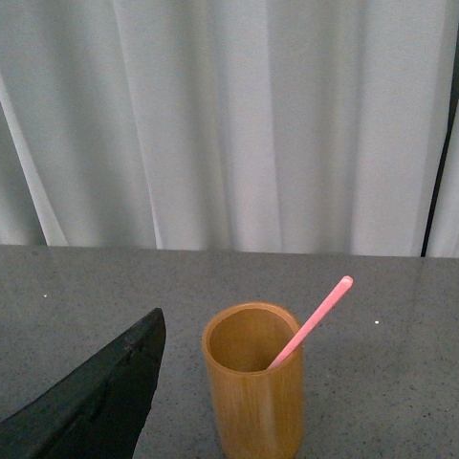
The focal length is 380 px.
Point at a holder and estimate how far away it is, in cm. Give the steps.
Pixel: (252, 382)
Endpoints: (210, 382), (301, 379)
Size in the image = sqrt((301 - 210)^2 + (382 - 379)^2) = 91 px
Physical size ≈ 7.2 cm
Depth = focal length * physical size / size in the image = 380 * 7.2 / 91 = 30.1 cm
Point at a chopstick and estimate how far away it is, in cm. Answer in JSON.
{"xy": [313, 319], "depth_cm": 26.1}
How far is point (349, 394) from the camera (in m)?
0.407
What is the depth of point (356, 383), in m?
0.417
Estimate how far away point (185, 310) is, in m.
0.530
